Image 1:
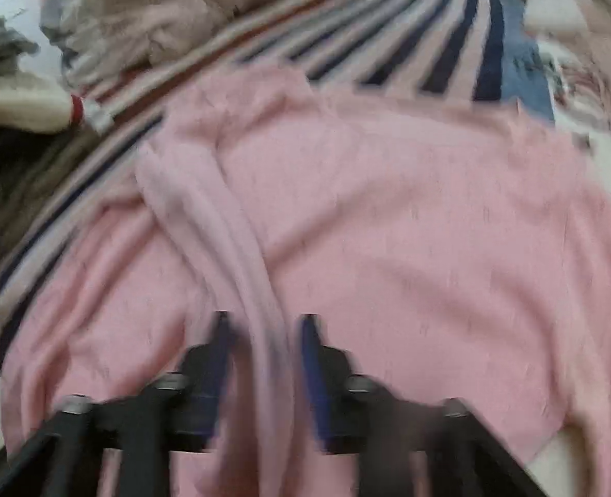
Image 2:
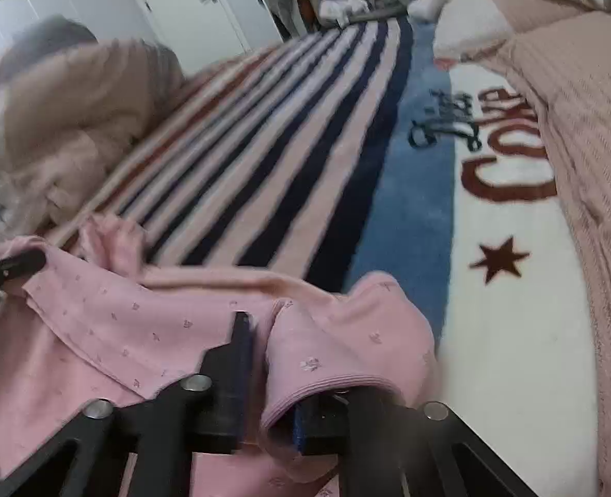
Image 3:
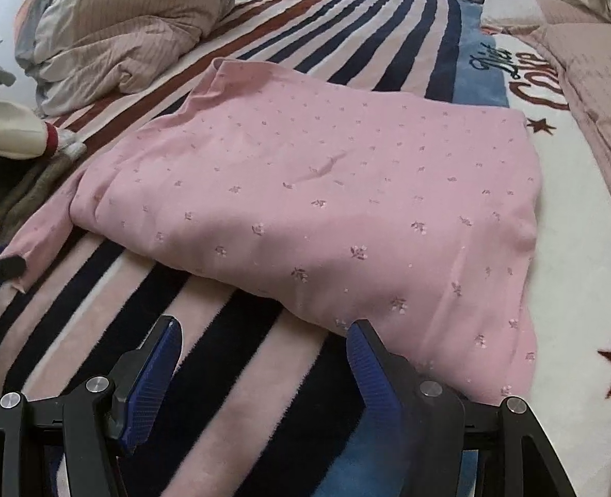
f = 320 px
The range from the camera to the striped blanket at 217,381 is 14.2 cm.
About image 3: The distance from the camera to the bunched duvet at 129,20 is 46.4 cm.
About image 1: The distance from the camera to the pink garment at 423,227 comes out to 18.7 cm.
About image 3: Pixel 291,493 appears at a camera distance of 10.6 cm.
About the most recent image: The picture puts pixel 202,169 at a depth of 19.1 cm.
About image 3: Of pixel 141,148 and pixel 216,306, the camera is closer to pixel 216,306.
